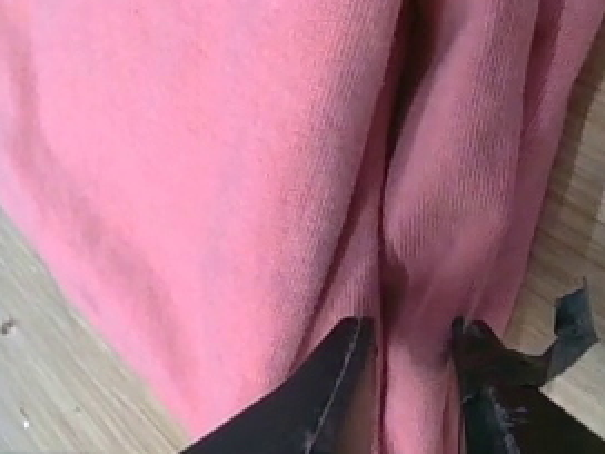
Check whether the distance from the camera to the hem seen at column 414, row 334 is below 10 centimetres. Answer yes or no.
No

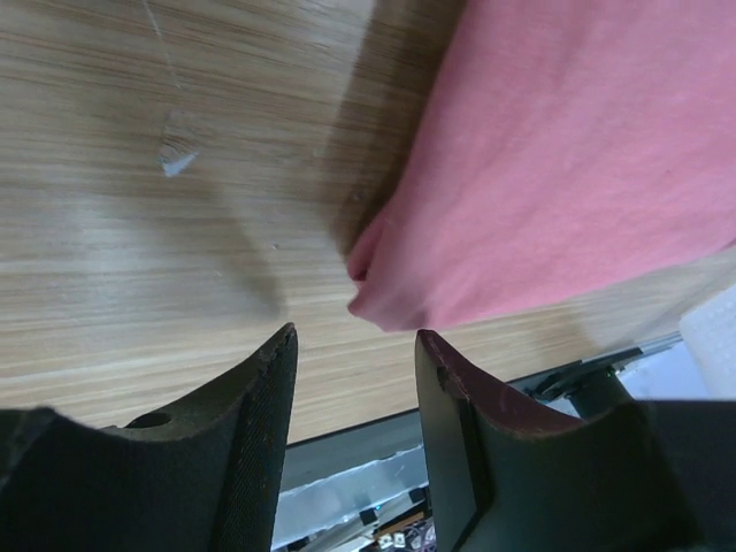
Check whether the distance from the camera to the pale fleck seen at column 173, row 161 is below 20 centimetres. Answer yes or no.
Yes

